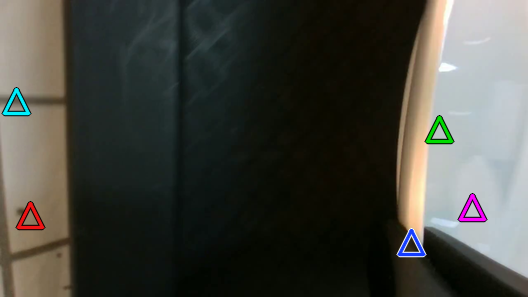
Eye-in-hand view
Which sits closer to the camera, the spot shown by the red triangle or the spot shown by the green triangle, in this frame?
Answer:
The spot shown by the red triangle.
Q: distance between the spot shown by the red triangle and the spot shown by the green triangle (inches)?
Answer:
Approx. 7.8 in.
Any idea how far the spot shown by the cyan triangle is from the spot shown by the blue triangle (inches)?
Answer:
Approx. 4.4 in.
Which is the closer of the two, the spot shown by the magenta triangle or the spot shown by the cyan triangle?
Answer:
The spot shown by the cyan triangle.
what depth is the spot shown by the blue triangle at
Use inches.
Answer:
Approx. 3.9 in.
